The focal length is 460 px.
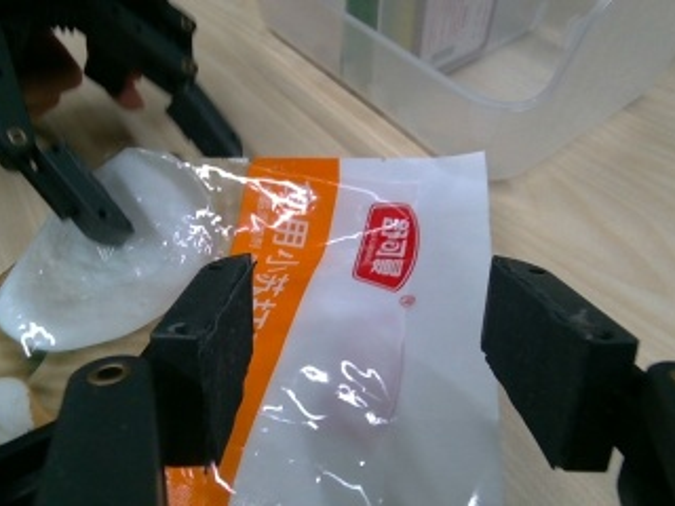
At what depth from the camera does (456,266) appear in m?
0.168

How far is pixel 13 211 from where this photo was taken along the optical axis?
22.6 centimetres

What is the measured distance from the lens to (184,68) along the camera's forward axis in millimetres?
191

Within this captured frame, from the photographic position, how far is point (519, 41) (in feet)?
0.934

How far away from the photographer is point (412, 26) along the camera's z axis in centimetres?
22.4

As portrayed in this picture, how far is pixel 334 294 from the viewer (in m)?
0.162

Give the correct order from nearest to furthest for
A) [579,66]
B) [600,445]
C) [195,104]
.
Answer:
[600,445] < [579,66] < [195,104]

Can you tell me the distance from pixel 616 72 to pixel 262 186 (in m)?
0.161

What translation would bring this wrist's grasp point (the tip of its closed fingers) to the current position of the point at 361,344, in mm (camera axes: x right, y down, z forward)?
(2, 24, 40)

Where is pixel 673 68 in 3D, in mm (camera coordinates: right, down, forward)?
(189, -104, 262)

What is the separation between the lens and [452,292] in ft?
0.535

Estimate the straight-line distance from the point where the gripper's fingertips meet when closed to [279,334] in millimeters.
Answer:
53

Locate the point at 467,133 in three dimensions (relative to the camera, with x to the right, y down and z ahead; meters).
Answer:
(0.055, -0.051, 0.197)

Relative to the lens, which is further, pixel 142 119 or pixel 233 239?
pixel 142 119

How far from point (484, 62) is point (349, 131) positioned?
0.323ft

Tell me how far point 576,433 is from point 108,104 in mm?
295

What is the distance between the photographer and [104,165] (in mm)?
183

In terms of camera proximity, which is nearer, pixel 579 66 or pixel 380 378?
pixel 380 378

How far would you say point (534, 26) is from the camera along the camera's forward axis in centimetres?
28.5

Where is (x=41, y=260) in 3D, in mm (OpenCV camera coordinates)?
(-114, 3, 172)

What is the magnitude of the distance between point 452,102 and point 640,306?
109mm

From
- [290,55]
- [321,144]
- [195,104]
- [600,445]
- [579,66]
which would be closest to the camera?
[600,445]

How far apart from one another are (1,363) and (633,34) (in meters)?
0.268

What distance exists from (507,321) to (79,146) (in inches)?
9.95

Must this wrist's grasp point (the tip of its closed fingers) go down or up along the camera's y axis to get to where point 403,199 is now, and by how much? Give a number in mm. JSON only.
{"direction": "up", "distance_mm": 28}

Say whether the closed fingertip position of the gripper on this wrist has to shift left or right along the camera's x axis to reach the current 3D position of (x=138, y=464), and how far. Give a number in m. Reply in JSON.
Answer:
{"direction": "left", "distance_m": 0.027}

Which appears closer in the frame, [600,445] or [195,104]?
[600,445]
